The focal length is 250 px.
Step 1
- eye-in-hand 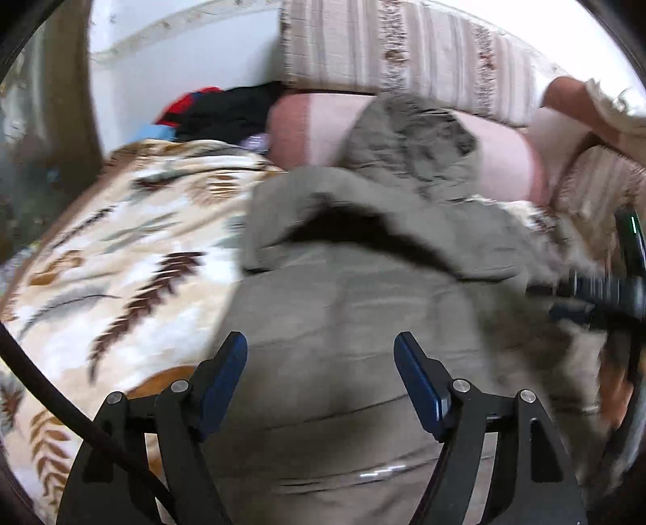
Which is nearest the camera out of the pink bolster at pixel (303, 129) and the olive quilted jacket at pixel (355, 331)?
The olive quilted jacket
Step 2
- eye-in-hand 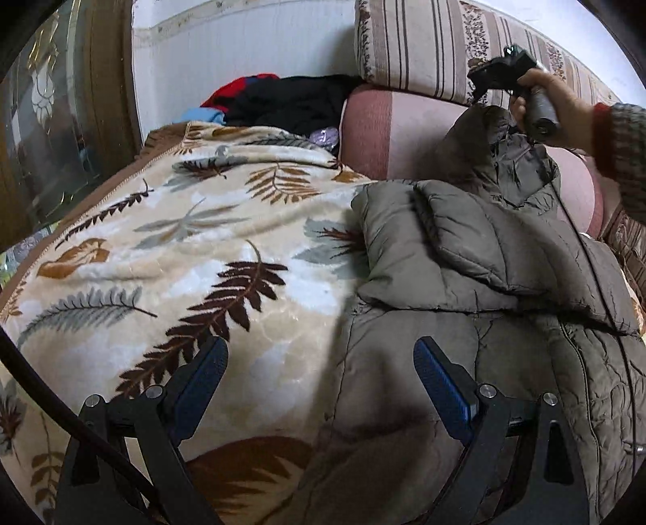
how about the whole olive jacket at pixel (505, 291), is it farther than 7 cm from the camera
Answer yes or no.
Yes
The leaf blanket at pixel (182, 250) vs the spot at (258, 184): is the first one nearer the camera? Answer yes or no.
Yes
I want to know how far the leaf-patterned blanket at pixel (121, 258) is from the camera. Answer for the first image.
Roughly 27.2 cm
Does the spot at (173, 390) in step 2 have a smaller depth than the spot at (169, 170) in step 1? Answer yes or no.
Yes
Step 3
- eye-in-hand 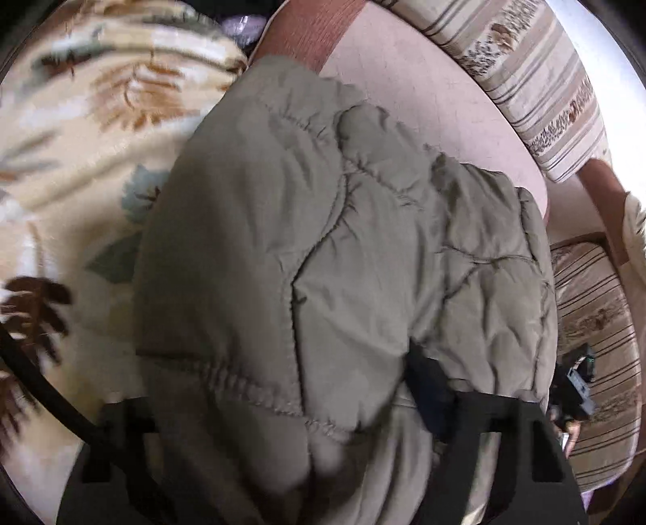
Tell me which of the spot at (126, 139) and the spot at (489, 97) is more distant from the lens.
The spot at (489, 97)
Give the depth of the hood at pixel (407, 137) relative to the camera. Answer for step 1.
Roughly 44.0 cm
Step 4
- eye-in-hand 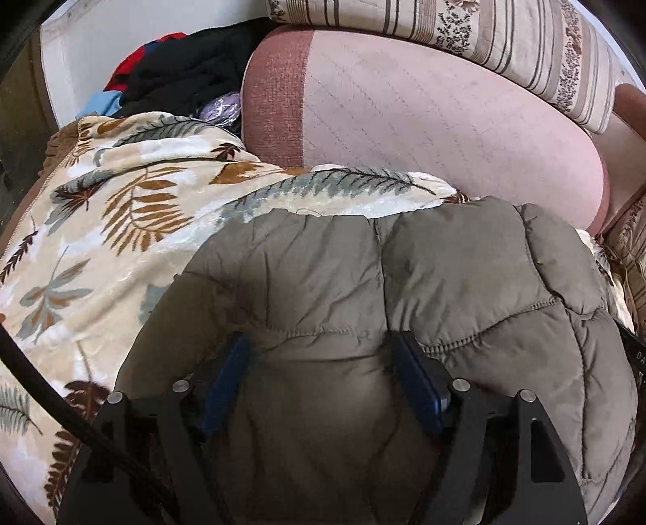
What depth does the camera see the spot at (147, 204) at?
Roughly 23.0 cm
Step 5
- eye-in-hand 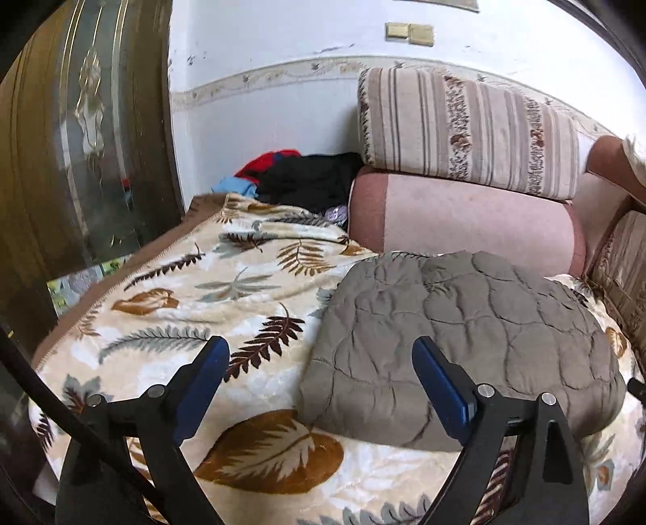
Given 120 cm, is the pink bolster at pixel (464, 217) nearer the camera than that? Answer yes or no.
Yes
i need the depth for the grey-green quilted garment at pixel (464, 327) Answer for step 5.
Roughly 25.2 cm
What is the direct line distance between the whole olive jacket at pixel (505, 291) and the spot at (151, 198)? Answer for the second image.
Roughly 52.1 cm
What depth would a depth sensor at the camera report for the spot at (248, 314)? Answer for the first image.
Roughly 20.7 cm
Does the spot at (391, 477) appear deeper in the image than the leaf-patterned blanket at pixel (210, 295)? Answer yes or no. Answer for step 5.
No
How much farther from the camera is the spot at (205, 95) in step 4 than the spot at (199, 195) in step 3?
22.1 cm
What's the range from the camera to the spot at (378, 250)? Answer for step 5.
Roughly 65.1 cm
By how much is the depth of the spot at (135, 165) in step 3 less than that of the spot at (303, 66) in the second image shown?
43.6 cm
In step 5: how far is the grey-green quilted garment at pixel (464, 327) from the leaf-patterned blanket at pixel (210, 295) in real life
Roughly 44.4 cm
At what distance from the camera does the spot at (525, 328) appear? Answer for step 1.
Roughly 20.2 cm
